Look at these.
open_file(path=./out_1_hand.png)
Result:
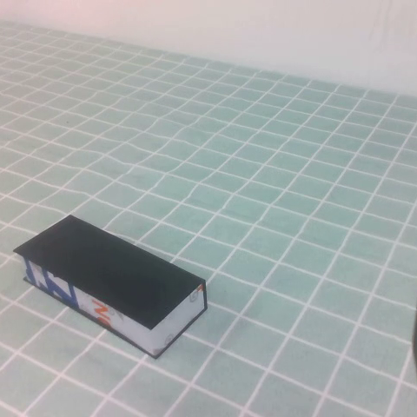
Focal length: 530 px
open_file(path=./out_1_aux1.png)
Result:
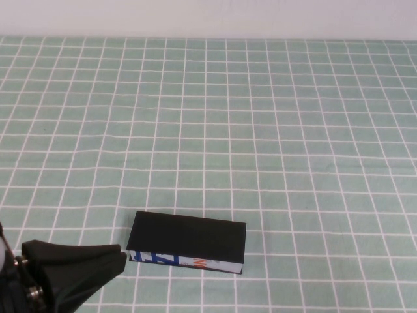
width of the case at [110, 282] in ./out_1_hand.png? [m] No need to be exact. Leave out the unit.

0.07

